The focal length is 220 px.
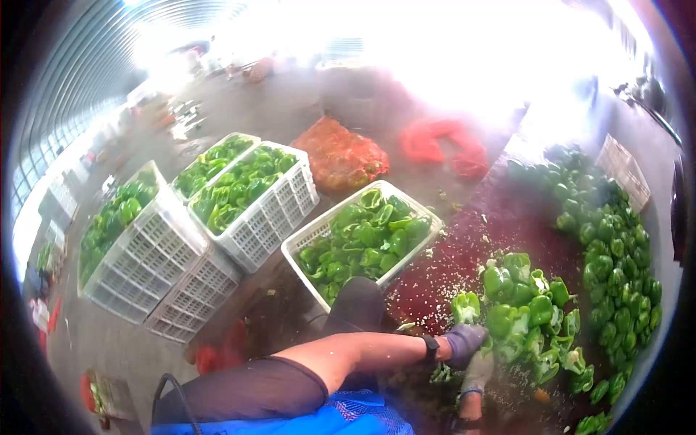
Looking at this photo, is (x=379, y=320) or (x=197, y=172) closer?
(x=379, y=320)

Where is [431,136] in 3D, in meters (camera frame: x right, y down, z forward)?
(0.594, -0.537, 1.485)

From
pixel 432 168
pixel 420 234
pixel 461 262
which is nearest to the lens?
pixel 461 262

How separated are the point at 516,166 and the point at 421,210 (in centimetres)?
52.3

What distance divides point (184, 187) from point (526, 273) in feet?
4.53

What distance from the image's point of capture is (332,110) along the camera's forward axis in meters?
1.77

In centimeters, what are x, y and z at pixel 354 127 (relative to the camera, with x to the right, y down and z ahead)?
(3.5, -67.9, 175.7)

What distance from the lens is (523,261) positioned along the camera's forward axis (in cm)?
49.7

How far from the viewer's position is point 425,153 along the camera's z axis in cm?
147.2

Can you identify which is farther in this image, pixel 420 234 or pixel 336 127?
pixel 336 127

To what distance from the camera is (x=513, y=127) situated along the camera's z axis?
1.57 m

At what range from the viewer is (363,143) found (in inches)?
49.34

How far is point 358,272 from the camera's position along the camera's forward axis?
0.78 m

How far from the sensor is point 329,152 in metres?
1.21

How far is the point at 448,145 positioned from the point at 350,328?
1405mm

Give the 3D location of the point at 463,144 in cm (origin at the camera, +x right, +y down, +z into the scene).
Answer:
(80.2, -46.5, 139.0)

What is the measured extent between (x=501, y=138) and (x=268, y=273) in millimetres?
1822

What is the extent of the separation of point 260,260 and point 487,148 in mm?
1603

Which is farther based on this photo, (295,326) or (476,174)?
(476,174)

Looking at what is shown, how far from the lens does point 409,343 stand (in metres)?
0.33

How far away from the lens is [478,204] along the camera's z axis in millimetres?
710

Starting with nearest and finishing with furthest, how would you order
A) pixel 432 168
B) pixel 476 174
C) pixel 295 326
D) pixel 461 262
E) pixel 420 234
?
pixel 461 262 → pixel 420 234 → pixel 295 326 → pixel 476 174 → pixel 432 168

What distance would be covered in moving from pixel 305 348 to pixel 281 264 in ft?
2.46
